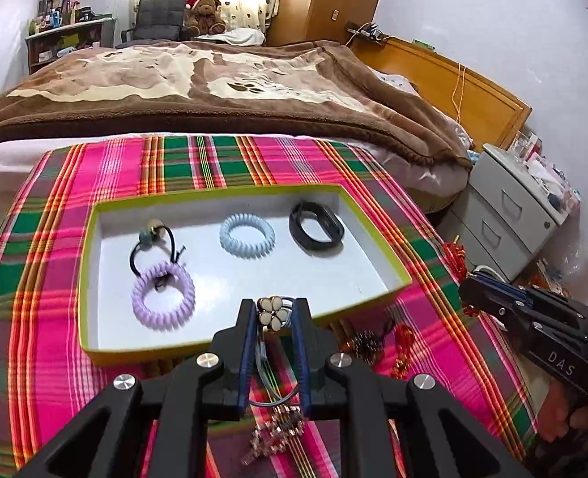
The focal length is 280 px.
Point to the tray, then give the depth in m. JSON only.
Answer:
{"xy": [384, 262], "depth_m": 0.281}

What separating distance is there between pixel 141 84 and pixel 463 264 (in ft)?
3.082

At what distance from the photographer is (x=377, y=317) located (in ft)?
0.821

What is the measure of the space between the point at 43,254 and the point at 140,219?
11.4cm

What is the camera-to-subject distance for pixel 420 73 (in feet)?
4.308

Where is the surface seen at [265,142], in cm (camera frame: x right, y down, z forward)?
(-4.5, -15.8, 43.0)

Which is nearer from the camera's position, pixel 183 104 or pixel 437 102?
pixel 183 104

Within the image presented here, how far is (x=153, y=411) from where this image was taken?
0.062m

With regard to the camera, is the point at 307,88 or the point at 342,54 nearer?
the point at 307,88

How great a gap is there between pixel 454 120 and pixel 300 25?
4.356 feet

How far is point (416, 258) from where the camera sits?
0.324 metres

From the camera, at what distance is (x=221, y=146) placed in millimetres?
389

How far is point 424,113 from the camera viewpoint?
90.5 cm

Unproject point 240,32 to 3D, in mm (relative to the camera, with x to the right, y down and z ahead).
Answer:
(-436, -1824, 1896)

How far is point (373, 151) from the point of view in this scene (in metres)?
0.671

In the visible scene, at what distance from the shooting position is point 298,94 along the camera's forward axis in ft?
3.053

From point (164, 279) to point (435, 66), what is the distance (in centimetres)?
172.5
